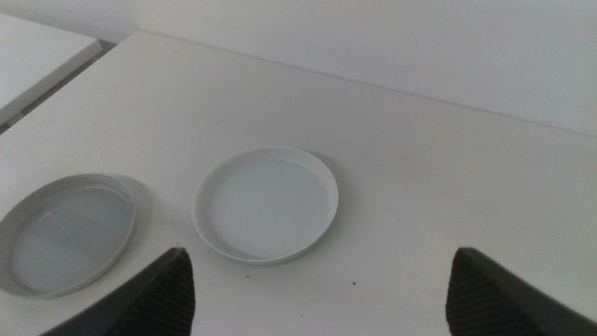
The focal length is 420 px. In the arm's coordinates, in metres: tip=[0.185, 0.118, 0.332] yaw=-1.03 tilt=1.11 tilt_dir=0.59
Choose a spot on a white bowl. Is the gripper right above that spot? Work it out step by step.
White bowl: at (266, 203)
Going straight down, the gripper lands: below the picture
Error right in the picture ≈ -0.080 m
Error up in the picture ≈ 0.290 m
Picture right, in the arm's axes = (cos(yaw), sin(yaw)) = (cos(-1.03), sin(-1.03)) = (0.515, -0.857)
Picture up, in the arm's axes = (-sin(yaw), cos(yaw)) = (0.857, 0.515)
Move = error right × picture right + error up × picture up = -0.080 × (0.515, -0.857) + 0.290 × (0.857, 0.515) = (0.207, 0.218) m
Target = tip + move = (0.185, 0.118) + (0.207, 0.218) = (0.392, 0.336) m
Length of the move = √(0.207² + 0.218²) = 0.301 m
Lined up (within 0.02 m)? 0.301 ≥ 0.02, so no
